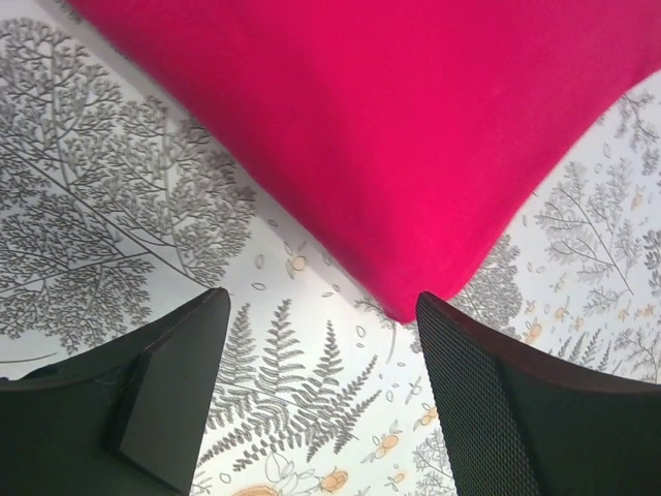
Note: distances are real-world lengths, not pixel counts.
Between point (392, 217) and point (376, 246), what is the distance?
0.014 metres

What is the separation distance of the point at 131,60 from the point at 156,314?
97 mm

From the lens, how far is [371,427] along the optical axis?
0.834ft

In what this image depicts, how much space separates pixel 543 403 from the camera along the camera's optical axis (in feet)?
0.208

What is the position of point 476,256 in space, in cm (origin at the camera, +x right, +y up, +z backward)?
(7.8, -0.3, -20.3)

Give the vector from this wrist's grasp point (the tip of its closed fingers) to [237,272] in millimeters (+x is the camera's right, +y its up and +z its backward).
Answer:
(-36, 9, -27)

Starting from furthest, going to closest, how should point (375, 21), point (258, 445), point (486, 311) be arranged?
point (486, 311), point (258, 445), point (375, 21)

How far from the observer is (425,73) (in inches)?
6.34

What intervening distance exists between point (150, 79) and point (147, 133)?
18 mm

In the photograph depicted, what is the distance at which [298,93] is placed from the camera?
0.141m

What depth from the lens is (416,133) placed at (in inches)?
6.58

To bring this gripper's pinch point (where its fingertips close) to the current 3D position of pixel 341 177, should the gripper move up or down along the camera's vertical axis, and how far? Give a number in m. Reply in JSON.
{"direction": "up", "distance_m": 0.047}

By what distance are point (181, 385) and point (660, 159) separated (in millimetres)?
337

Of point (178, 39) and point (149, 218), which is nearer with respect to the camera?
point (178, 39)

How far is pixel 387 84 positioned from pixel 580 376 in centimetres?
12.2

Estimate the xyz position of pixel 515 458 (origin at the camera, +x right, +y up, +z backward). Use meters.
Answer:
(0.035, -0.037, -0.072)

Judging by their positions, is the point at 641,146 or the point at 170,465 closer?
the point at 170,465

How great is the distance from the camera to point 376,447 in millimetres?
265

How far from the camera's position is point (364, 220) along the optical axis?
169 millimetres

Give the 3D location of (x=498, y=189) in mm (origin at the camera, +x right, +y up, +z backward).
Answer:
(84, 30, -193)

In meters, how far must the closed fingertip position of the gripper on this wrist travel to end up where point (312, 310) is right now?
0.053

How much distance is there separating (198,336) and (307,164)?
0.241 ft

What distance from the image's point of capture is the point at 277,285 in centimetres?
18.8

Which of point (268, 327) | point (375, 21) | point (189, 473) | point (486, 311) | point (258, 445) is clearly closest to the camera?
point (189, 473)

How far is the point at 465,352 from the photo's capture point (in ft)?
0.320

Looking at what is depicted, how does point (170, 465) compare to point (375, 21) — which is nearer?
point (170, 465)

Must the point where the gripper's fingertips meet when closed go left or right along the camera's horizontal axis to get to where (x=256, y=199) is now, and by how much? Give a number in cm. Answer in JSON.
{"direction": "left", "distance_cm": 2.6}
